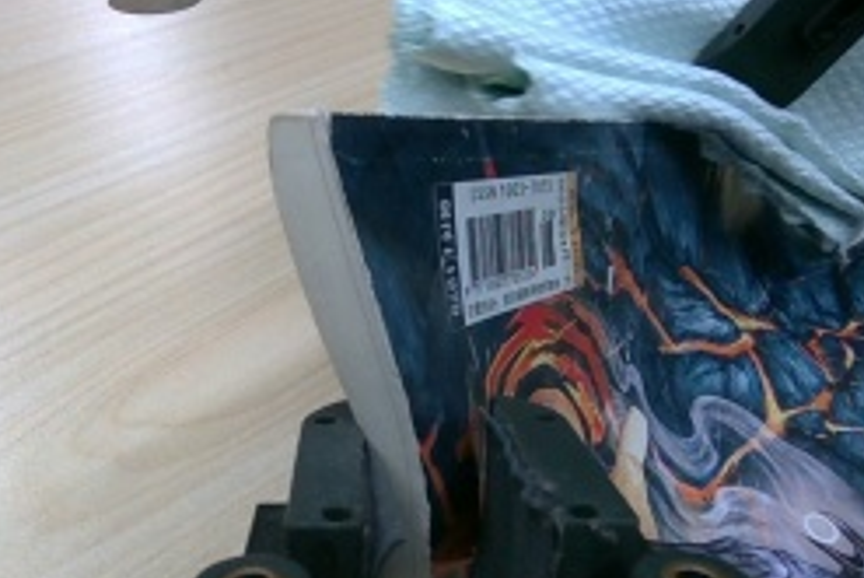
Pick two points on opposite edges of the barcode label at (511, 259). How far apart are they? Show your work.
Physical size ≈ 1.8 cm
Opposite edges: (504, 181), (516, 307)
Apparent size = √((516 − 504)² + (307 − 181)²) = 127 px
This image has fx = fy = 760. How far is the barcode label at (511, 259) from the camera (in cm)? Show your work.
Distance from the camera = focal length × physical size / apparent size = 760 × 1.8 / 127 = 10.8 cm
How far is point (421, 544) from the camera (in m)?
0.09
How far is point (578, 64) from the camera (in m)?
0.17
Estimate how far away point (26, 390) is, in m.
0.20
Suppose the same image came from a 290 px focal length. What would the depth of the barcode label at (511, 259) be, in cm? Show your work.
Distance from the camera = focal length × physical size / apparent size = 290 × 1.8 / 127 = 4.1 cm
